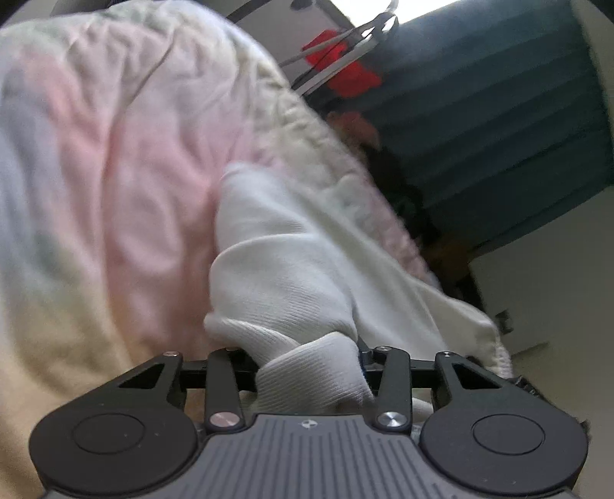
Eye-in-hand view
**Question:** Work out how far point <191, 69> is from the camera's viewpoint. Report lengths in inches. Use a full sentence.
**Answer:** Looking through the camera, point <191, 69> is about 11.9 in away.

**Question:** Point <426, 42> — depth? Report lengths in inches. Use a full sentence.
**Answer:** The estimated depth of point <426, 42> from the camera is 43.1 in.

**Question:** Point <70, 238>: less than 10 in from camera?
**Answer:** yes

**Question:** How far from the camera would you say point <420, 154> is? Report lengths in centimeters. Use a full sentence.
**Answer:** In camera coordinates, point <420, 154> has a depth of 155.9 cm.

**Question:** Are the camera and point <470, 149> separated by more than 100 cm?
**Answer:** yes

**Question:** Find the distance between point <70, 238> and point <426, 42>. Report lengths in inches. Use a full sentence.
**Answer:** The actual distance between point <70, 238> and point <426, 42> is close to 67.1 in.

